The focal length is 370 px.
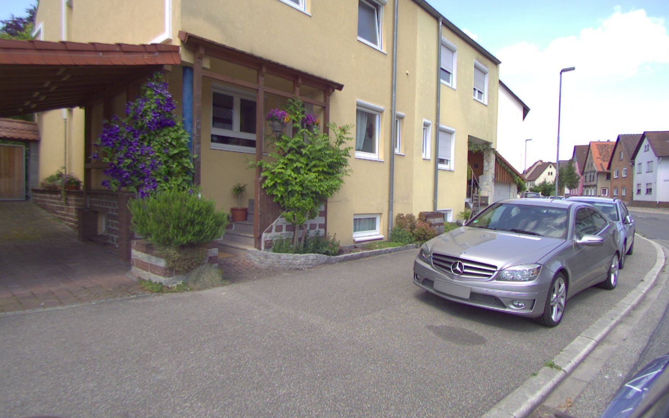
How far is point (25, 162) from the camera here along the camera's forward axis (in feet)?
41.7

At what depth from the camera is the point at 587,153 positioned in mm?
79388

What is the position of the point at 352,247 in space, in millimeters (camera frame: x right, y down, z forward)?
(413, 867, 8735)

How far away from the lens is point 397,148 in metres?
10.6

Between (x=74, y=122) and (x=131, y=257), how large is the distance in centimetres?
614

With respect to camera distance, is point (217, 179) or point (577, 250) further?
point (217, 179)

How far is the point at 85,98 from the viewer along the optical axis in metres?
8.42

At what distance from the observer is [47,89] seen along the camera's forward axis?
6.43 m

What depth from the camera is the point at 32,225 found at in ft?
31.1

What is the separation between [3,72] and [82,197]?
14.6ft

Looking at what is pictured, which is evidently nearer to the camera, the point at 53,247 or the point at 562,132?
the point at 53,247

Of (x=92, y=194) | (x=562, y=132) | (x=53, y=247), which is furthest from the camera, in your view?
(x=562, y=132)

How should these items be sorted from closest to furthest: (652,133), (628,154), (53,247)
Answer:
(53,247), (652,133), (628,154)

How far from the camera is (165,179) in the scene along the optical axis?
5.56 meters

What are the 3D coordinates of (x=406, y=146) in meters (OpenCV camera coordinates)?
(2.06, -1.72, 10.63)

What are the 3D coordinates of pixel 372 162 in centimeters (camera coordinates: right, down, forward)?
(96, -114, 947)

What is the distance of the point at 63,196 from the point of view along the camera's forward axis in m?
9.69

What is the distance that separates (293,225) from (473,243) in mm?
3643

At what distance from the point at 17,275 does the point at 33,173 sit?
31.2 ft

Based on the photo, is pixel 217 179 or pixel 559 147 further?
pixel 559 147

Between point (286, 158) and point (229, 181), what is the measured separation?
1741 mm

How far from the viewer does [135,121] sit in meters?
5.53

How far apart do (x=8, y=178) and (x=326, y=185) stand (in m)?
12.0
